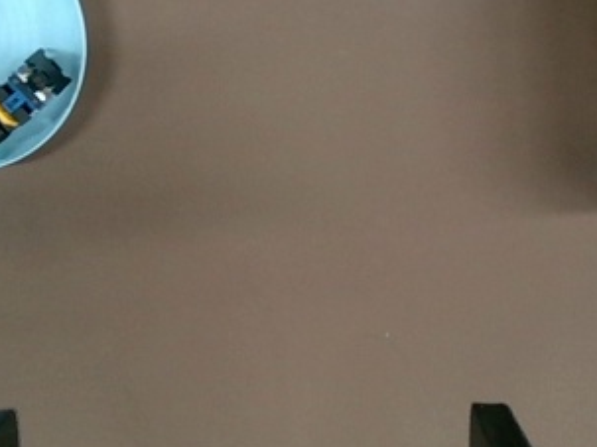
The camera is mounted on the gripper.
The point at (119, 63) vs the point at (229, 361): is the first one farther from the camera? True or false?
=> false
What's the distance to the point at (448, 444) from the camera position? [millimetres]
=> 616
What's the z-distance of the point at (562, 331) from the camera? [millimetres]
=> 573
